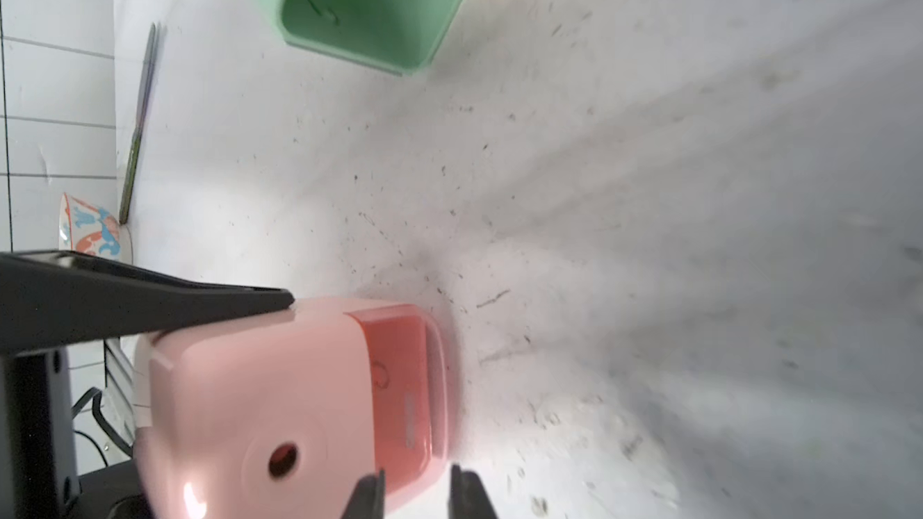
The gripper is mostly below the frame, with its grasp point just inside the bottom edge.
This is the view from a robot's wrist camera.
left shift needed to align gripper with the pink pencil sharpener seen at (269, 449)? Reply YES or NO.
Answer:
YES
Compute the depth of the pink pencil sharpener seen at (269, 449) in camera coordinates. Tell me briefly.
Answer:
I'd estimate 11.3 cm.
